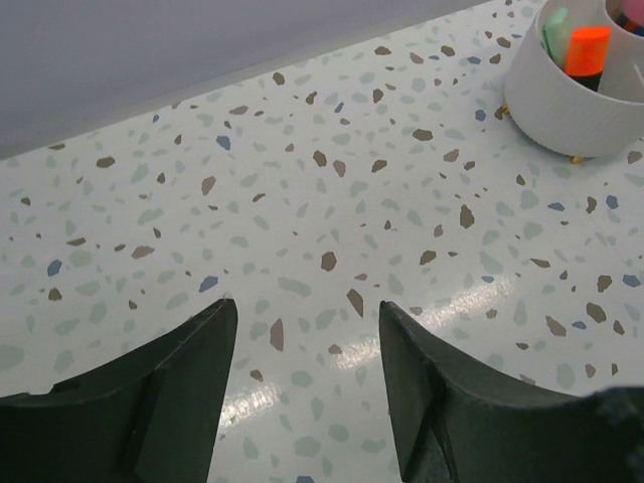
shallower of the point at (118, 368) and the point at (335, 170) ... The point at (118, 368)
the point at (624, 164) camera range ... 40 centimeters
closest between the point at (196, 388) and the point at (93, 125) ... The point at (196, 388)
depth of the point at (474, 344) ... 33 centimeters
3D distance between the point at (196, 388) and the point at (93, 125) ... 43 centimeters
camera range to the point at (302, 65) ... 45 centimeters
